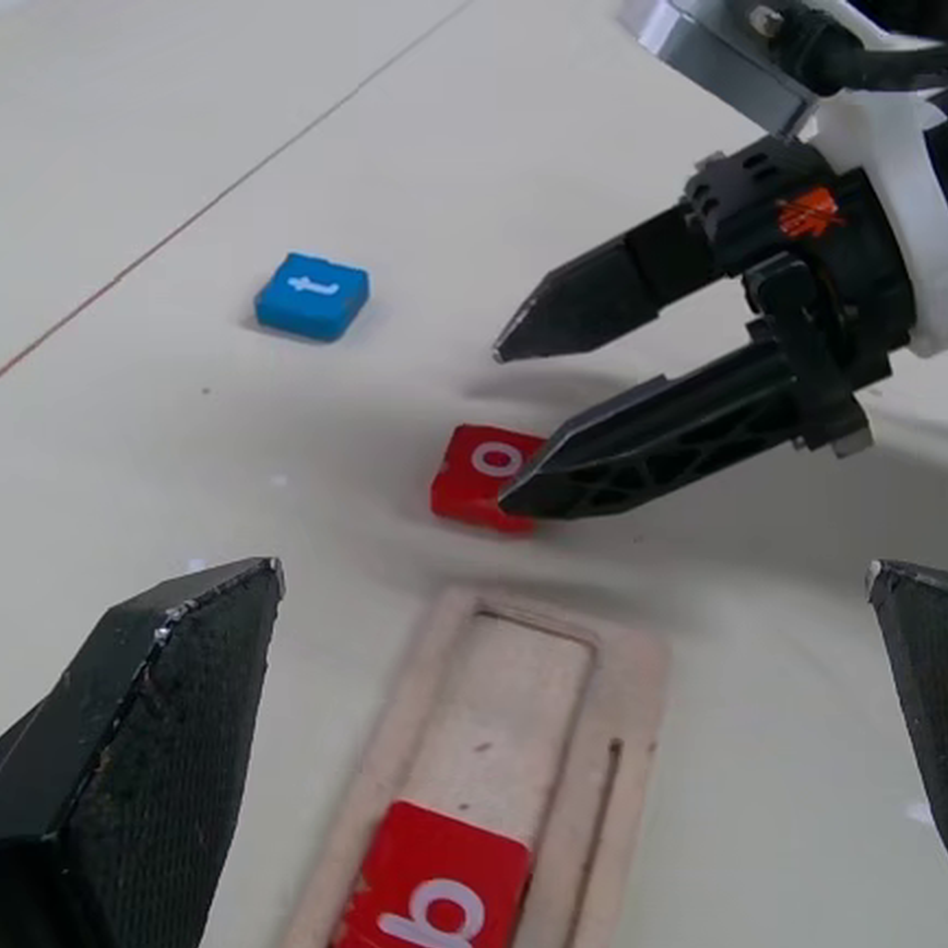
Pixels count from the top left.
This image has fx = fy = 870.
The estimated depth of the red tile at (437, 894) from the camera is 16cm.
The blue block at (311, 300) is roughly 3cm across.
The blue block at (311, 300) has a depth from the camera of 28cm.
